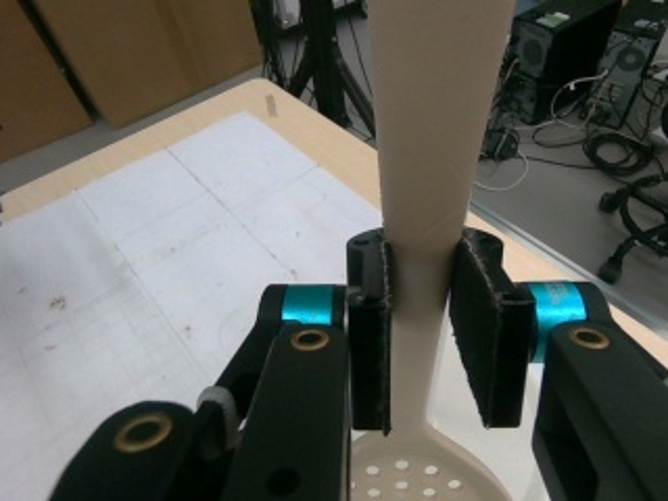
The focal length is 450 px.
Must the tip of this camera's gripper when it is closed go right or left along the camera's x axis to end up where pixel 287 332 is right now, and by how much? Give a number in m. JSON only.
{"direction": "left", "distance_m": 0.026}

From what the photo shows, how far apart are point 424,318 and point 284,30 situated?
86.17 inches

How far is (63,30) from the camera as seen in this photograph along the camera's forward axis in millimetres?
1595

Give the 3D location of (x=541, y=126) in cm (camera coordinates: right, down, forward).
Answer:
(76.8, -45.9, 160.9)

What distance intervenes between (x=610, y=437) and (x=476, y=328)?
36 mm

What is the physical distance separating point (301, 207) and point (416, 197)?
1.554ft

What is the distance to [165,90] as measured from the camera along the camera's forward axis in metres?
1.915

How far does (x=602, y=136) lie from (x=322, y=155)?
4.302 feet

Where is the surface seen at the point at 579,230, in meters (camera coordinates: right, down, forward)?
(0.739, -0.059, 1.302)

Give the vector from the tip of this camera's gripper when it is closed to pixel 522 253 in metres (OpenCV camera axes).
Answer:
(0.182, -0.005, 0.353)

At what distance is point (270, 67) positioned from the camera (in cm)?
198.5

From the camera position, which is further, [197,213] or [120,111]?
[120,111]

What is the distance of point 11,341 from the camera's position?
1.581 feet

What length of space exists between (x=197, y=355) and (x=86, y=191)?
322 mm

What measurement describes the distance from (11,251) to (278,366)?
24.53 inches

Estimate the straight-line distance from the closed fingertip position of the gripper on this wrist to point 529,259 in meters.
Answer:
0.392

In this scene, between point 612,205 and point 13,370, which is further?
point 612,205

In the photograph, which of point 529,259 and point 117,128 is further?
point 117,128

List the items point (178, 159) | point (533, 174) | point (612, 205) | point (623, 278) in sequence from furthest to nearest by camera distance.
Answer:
point (533, 174), point (612, 205), point (623, 278), point (178, 159)

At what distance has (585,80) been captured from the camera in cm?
143.7

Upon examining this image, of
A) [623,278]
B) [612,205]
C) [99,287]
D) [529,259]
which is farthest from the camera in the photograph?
[612,205]

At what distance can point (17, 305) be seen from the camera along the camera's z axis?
1.675 ft

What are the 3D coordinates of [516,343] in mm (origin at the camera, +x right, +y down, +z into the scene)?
(31, 16, 75)

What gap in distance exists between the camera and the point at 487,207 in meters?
1.407

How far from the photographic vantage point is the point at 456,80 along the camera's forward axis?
0.223 ft

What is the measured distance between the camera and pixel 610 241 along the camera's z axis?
1.260m

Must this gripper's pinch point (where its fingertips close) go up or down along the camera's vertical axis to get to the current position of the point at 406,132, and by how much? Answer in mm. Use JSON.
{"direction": "up", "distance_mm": 29}
